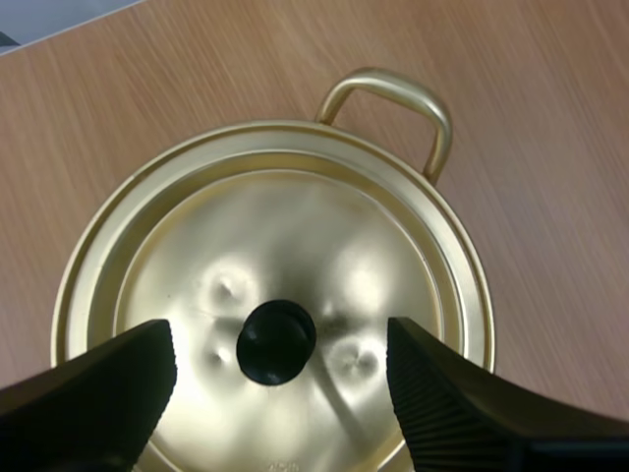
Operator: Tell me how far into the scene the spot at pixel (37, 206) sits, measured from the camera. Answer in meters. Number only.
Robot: 0.225
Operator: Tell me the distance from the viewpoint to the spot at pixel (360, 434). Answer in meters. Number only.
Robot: 0.152
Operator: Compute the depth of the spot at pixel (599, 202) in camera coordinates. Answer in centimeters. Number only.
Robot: 22.5
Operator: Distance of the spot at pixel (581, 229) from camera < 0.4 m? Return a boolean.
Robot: True
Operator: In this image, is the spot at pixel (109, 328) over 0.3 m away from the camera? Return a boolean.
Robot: False
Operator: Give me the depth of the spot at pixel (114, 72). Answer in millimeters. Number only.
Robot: 232
